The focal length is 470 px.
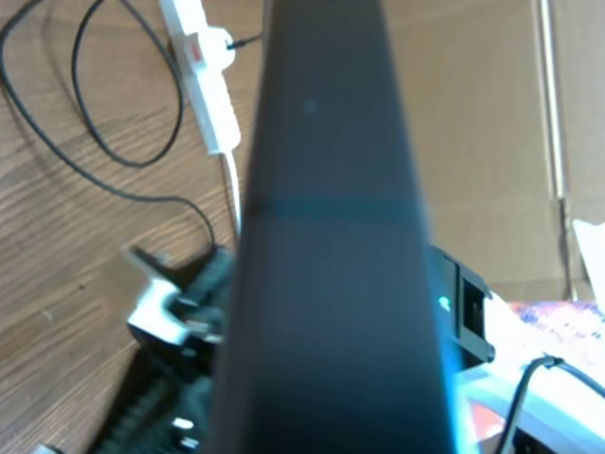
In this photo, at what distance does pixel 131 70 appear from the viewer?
0.498 m

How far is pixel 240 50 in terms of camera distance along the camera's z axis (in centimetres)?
72.8

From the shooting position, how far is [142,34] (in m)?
0.522

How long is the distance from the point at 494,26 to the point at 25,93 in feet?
2.555

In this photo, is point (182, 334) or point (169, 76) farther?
point (169, 76)

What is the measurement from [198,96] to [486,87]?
569 mm

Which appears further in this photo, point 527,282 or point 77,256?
point 527,282

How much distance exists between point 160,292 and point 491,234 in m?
0.899

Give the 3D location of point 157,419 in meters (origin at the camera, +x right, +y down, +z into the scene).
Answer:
(-0.076, 0.101, 0.242)

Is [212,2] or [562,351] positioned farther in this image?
[562,351]

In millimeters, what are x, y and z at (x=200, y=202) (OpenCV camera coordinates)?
(-129, -31, 592)

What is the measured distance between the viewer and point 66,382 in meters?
0.386

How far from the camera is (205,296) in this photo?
0.231 meters

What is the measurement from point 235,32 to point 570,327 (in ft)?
2.899

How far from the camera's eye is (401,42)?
0.906 metres

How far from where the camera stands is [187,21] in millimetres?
563

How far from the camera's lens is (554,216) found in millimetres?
936

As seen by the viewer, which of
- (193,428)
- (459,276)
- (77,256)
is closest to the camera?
(193,428)

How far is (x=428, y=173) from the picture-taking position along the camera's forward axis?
3.209 feet

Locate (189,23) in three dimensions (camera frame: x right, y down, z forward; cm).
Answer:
(-13.8, -24.8, 56.5)

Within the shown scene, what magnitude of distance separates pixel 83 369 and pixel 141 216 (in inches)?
6.37

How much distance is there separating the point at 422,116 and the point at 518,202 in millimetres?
252

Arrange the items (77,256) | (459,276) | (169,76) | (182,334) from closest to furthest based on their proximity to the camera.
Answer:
(182,334) < (459,276) < (77,256) < (169,76)
